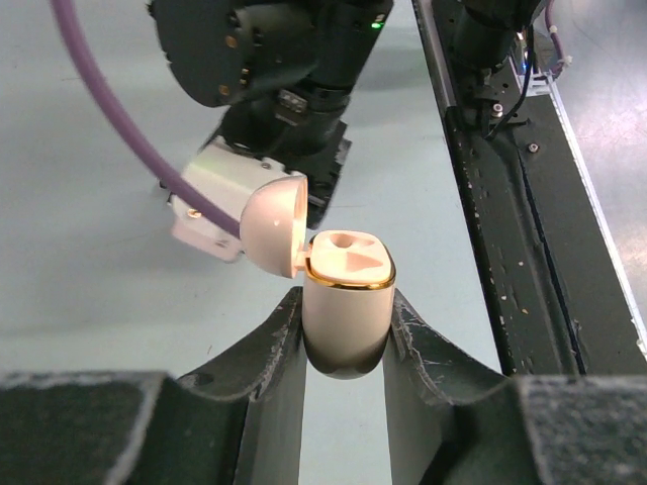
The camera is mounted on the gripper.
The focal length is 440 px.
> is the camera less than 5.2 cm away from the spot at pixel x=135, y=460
Yes.
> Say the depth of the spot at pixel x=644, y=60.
48.2 cm.
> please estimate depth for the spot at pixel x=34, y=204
42.5 cm.
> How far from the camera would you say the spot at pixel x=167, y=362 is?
36.6 cm.
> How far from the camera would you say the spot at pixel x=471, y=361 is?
8.4 cm.
